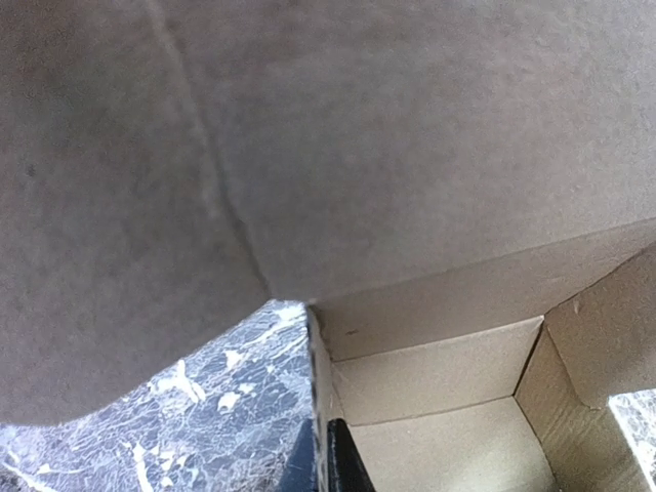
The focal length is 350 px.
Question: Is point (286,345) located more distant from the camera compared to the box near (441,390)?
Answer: yes

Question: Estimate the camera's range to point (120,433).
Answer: 17.8 centimetres

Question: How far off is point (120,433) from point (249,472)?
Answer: 9.3 centimetres

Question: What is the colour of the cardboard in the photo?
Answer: The cardboard is brown.

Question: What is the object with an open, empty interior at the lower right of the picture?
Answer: The object is an open cardboard box.

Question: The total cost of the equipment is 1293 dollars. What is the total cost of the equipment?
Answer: The total cost of the equipment is 1293 dollars.

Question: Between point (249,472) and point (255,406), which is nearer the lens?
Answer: point (249,472)

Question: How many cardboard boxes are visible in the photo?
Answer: One cardboard box.

